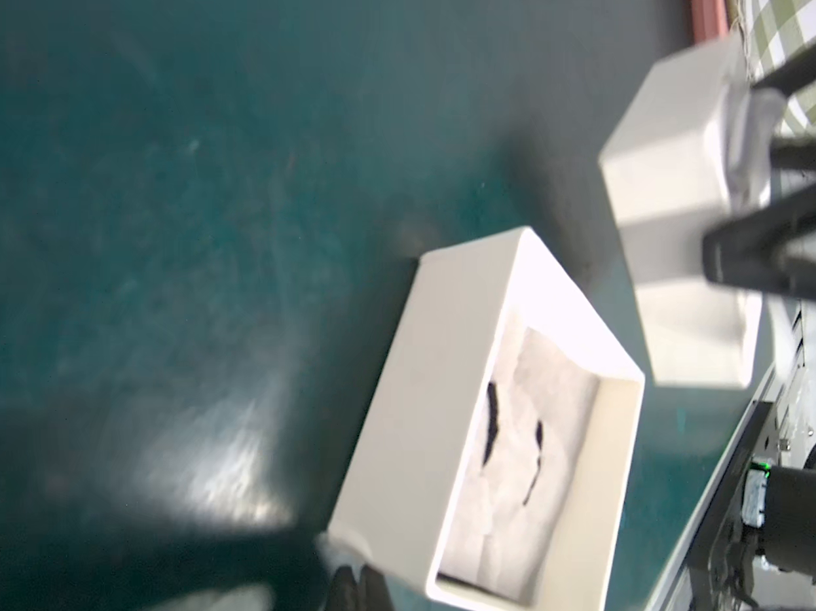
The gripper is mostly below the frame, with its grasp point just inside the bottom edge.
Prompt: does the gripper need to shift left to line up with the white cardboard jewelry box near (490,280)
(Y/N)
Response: N

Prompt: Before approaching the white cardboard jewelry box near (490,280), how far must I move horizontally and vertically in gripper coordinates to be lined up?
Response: right 2.9 centimeters, up 5.7 centimeters

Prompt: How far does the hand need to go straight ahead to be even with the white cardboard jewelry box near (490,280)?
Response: about 3.0 centimeters

